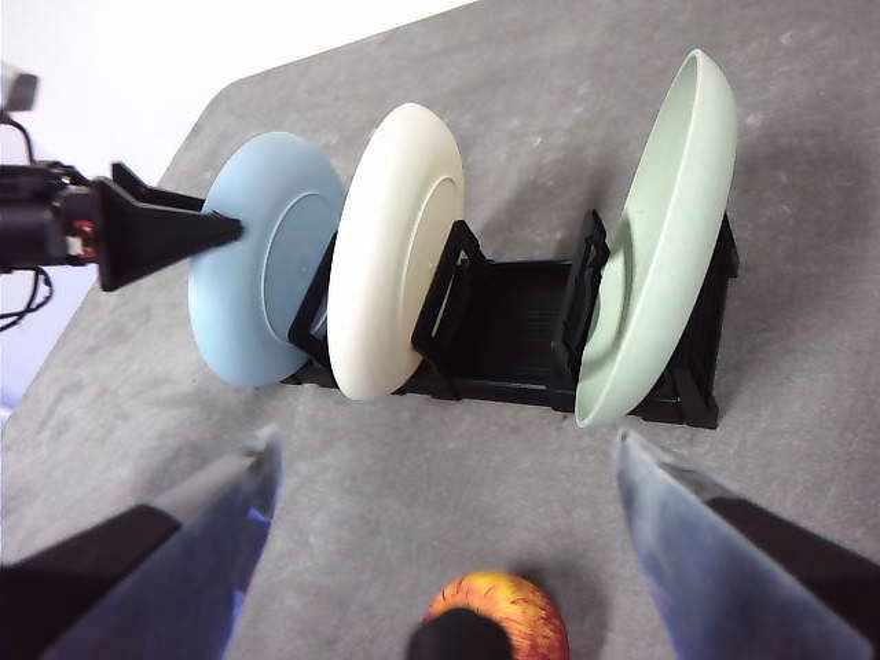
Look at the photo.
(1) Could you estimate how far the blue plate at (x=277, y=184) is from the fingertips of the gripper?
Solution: 342 mm
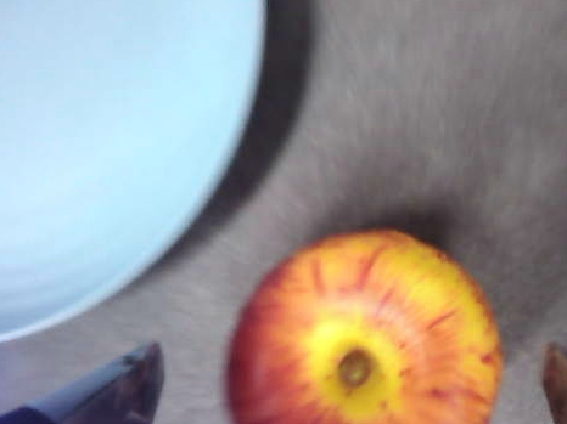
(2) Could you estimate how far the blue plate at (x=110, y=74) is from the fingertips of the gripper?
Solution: 127 mm
